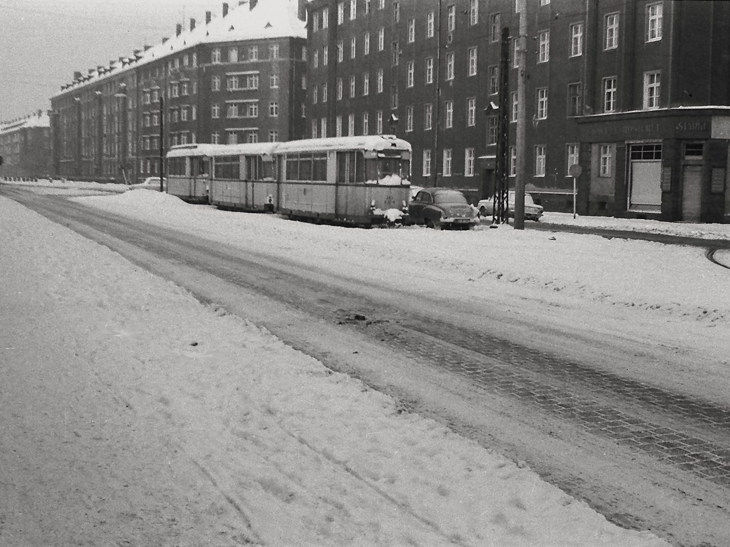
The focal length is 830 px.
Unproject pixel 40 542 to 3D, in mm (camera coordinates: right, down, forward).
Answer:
(-1723, 1430, 4375)

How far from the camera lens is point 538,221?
131 ft

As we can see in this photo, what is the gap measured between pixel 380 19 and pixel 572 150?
26000 millimetres

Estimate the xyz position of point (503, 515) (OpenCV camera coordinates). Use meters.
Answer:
(0.79, 1.39, 4.76)

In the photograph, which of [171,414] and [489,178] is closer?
[171,414]

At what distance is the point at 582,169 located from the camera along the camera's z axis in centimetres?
4397

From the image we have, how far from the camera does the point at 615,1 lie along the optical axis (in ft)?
82.8

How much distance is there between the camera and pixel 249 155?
42.1 metres

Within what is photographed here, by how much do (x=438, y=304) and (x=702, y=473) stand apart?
7.56 meters

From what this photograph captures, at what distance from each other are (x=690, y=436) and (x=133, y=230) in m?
24.2

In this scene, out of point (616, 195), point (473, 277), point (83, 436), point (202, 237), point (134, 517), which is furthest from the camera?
point (616, 195)

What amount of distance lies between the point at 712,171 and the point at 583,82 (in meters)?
9.46

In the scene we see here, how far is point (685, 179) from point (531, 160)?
14.0 metres

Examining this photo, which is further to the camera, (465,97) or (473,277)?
(465,97)

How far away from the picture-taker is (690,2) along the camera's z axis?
3.46 metres

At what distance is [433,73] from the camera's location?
5987cm

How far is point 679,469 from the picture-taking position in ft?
18.3

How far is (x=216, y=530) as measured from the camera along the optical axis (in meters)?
4.53

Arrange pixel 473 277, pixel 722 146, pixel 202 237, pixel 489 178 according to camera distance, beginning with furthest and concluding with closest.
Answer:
pixel 489 178, pixel 722 146, pixel 202 237, pixel 473 277

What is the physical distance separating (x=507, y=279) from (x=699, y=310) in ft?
14.8

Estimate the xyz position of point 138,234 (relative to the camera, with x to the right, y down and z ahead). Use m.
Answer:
(-7.23, -1.25, 26.39)

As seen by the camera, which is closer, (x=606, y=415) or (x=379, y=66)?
(x=606, y=415)

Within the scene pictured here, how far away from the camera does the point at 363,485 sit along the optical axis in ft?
17.0
